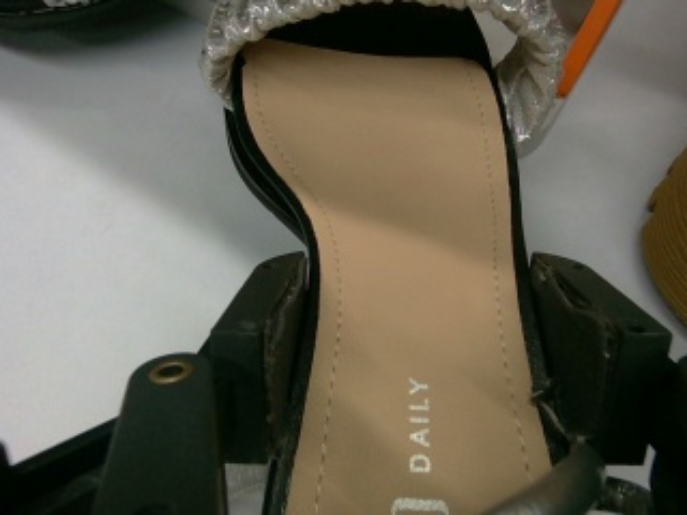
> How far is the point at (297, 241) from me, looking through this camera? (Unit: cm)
about 15.2 cm
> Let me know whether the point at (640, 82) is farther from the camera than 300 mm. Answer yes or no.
no
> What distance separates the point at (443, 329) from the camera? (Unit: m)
about 0.084 m
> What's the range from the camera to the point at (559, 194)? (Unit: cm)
about 15.6 cm
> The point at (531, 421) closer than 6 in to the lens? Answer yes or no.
yes
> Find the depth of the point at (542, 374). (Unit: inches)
about 3.2 in
